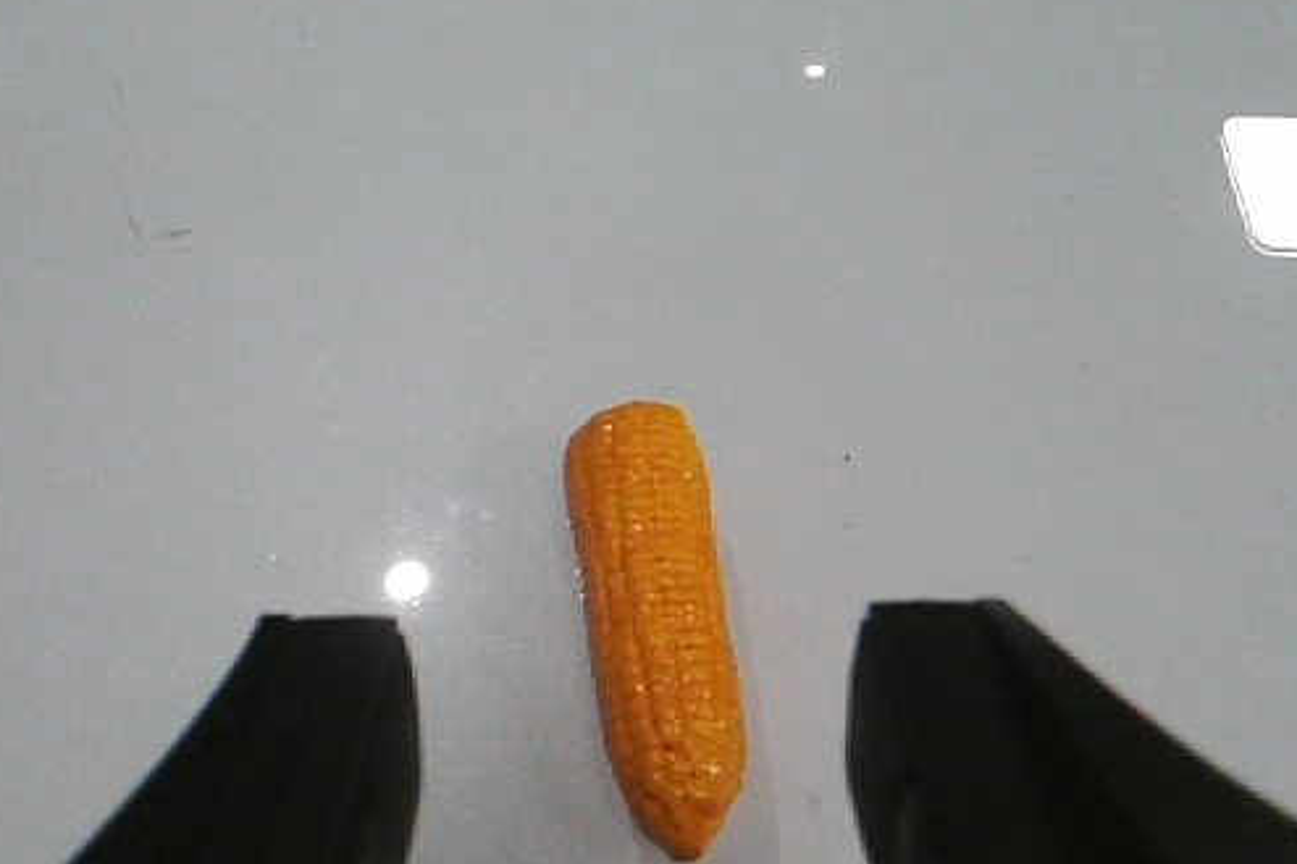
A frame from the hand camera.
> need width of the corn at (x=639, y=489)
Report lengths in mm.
Just about 38 millimetres.
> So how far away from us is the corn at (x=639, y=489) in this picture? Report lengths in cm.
Close to 37.6 centimetres.
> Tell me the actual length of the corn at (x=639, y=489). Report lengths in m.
About 0.131 metres, I think.
